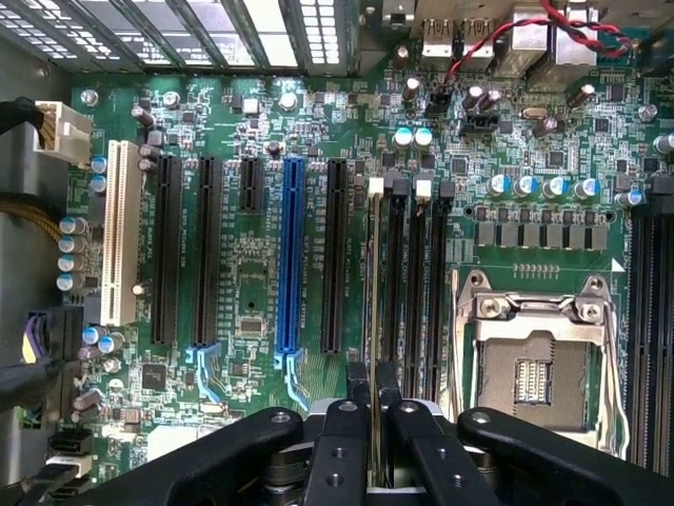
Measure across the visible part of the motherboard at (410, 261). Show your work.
True span ≈ 27.2 cm
Endpoints: (59, 279), (631, 251)
Span in the image = √((631 − 59)² + (279 − 251)²) = 573 px
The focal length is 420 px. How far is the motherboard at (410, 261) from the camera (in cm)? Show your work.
Depth = focal length × true span / span in the image = 420 × 27.2 / 573 = 19.9 cm
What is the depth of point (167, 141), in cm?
20.3
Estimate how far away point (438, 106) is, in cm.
18.9
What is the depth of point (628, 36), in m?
0.186
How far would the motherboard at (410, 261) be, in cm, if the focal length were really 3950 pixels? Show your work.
Depth = focal length × true span / span in the image = 3950 × 27.2 / 573 = 187.5 cm
